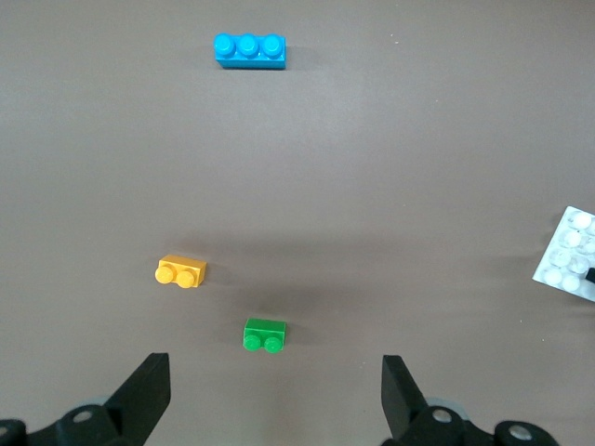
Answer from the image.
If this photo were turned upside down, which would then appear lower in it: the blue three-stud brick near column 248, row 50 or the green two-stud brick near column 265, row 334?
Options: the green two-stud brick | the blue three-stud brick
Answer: the blue three-stud brick
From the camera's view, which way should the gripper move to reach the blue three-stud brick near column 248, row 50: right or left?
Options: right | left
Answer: left
